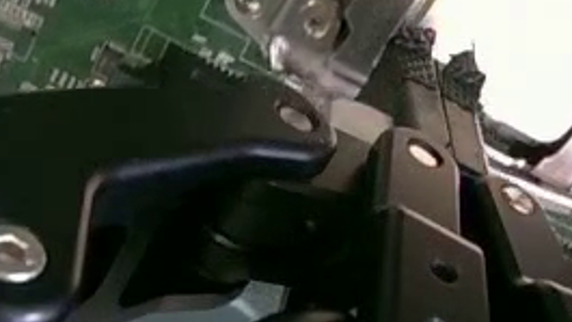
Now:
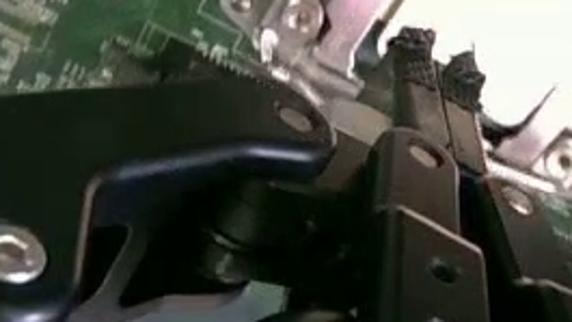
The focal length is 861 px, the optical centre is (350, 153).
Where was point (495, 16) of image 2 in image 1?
[535, 20]
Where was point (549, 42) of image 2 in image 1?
out of view
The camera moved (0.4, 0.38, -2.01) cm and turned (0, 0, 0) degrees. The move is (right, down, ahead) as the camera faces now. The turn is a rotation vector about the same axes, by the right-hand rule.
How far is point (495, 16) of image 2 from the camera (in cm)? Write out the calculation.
Same point in image 1: (535, 20)
Lens distortion: small
Corrected for the turn = (535, 20) rotated by (0, 0, 0) degrees = (535, 20)
Disparity in x = 535 - 495 = 40 px
Pixels from centre = 535 - 350 = 185 px
Depth = (focal length × move right - pixels from centre × move ahead) / disparity = (861 × 0.4 - 185 × (-2.01)) / 40 = (344.4 - (-371.85)) / 40 = 716.25 / 40 = 17.9 cm
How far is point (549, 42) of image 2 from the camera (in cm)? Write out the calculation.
Same point in image 1: out of view, so can't triangulate
Estimated depth ≈ 18.1 cm
